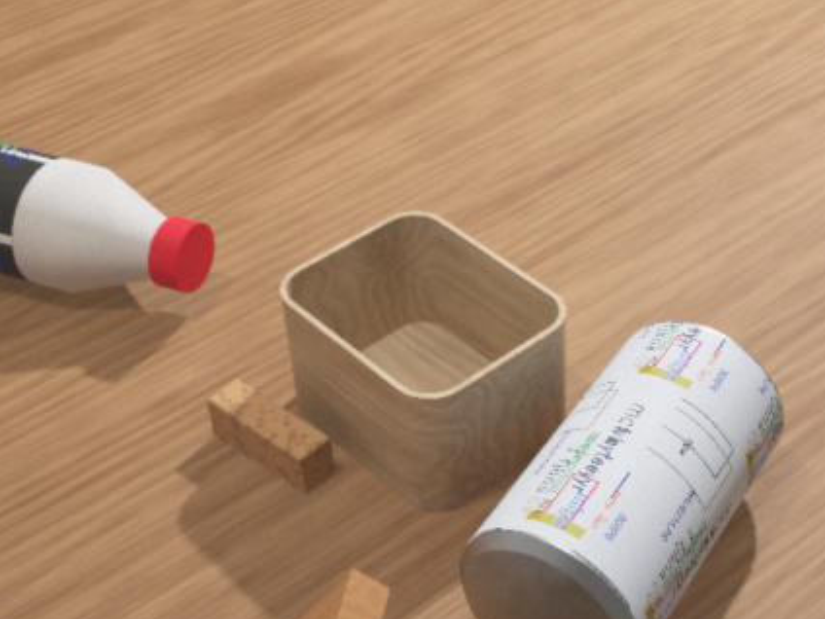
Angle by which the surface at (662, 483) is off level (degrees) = 34
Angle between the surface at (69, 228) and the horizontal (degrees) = 53
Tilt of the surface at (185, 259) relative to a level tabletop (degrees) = 89
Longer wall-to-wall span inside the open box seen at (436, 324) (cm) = 8.9
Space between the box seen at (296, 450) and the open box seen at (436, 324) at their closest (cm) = 1.0
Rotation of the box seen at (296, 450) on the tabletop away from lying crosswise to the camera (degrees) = 43
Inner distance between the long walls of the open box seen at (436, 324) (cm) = 7.0
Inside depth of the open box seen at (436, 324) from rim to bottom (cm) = 5.6
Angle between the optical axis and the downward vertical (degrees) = 50
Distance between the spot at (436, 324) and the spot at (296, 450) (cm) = 10.2
